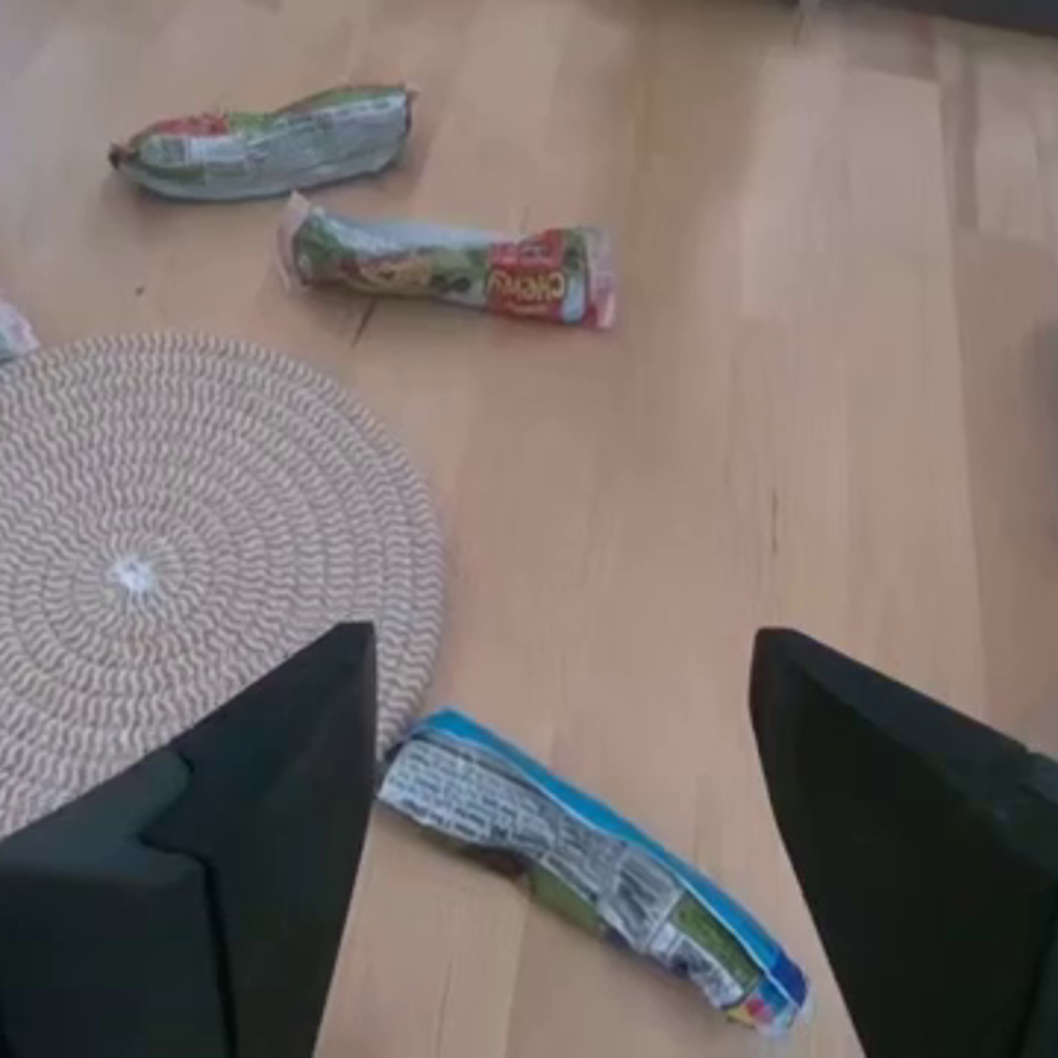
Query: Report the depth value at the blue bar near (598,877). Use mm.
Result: 257 mm
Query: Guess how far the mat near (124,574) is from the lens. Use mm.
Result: 305 mm
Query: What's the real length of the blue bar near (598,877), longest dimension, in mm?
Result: 124 mm
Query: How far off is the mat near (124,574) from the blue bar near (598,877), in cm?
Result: 17.2 cm
